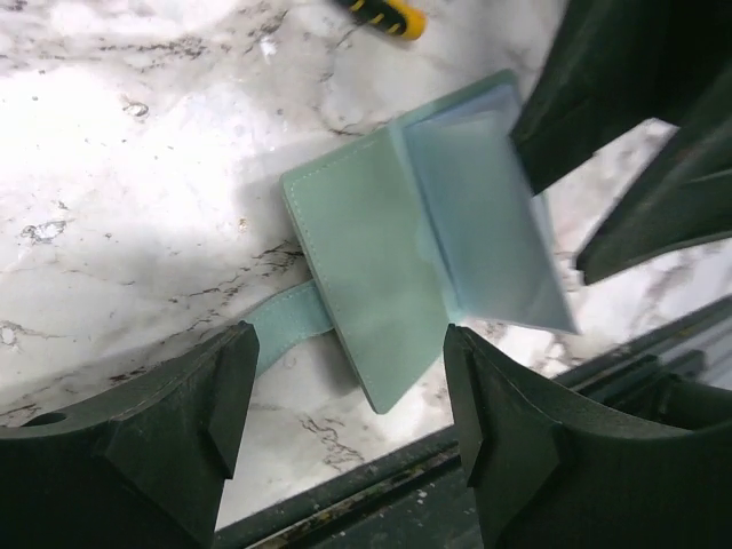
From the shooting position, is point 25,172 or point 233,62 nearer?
point 25,172

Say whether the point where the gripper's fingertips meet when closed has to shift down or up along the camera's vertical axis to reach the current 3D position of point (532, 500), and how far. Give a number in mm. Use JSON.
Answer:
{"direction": "down", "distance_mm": 19}

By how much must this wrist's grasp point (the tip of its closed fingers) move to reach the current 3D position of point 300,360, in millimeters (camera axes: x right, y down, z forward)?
(-21, 14, 31)

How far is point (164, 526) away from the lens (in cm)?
8.6

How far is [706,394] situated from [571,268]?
0.19 metres

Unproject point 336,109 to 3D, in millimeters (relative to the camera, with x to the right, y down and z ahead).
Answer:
(-13, -69, 180)

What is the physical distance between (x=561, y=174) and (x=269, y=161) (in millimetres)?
110

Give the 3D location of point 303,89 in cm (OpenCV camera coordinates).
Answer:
(-2.5, -7.3, 17.1)

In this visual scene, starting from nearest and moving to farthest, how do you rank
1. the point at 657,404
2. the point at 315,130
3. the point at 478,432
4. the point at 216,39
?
the point at 478,432 → the point at 216,39 → the point at 315,130 → the point at 657,404

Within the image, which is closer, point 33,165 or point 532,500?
point 532,500

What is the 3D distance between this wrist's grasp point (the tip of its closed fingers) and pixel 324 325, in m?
0.03

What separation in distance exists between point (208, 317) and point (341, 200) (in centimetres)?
6.3

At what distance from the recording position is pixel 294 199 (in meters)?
0.15

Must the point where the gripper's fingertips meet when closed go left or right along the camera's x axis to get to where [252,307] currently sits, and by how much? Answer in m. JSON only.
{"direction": "left", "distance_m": 0.037}

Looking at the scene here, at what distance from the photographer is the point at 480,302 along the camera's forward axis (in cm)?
20.9

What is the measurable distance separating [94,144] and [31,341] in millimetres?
60

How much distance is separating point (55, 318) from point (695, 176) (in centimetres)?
18.2

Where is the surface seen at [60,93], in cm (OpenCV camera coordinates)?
(-8.8, -5.3, 12.6)

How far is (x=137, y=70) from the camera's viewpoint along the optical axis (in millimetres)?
137

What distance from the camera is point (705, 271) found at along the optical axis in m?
0.45

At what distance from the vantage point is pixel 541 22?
0.837 ft

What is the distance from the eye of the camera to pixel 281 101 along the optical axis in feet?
0.54

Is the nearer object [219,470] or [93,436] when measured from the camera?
[93,436]

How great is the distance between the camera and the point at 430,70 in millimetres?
208

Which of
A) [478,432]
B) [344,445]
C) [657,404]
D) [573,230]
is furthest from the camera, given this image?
[657,404]

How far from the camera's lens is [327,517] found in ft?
0.66

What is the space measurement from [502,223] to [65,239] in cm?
14.9
